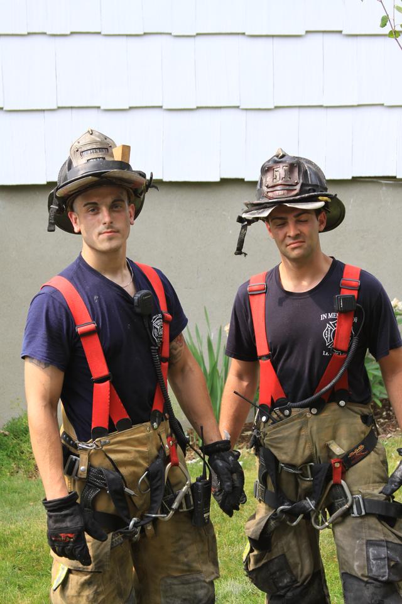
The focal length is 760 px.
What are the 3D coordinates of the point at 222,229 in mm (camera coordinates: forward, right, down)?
(6578, 189, -626)

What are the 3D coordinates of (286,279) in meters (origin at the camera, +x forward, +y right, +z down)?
(3.74, 0.42, -0.11)

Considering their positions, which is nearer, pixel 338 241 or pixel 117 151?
pixel 117 151

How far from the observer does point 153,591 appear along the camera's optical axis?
136 inches

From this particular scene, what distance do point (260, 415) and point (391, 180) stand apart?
362cm

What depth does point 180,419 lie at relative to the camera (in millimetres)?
6641

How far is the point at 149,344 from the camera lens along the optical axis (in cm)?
340

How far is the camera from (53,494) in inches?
119

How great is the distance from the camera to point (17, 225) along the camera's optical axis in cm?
651

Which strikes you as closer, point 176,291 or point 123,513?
point 123,513

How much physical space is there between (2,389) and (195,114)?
2899 millimetres

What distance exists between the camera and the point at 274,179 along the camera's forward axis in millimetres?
3699

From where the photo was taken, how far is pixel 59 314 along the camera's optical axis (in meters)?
3.14

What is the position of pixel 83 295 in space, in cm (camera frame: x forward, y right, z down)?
(324, -51, -3)

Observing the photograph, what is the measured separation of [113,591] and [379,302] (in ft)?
5.81

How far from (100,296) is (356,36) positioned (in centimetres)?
417

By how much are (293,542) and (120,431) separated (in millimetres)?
1119

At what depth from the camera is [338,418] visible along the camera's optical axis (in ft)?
11.7

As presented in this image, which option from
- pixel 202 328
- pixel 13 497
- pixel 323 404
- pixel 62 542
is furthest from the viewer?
pixel 202 328

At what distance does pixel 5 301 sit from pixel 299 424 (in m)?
3.76

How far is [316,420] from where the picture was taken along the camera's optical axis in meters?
3.54

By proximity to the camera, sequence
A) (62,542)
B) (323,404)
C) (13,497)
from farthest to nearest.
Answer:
(13,497) > (323,404) > (62,542)
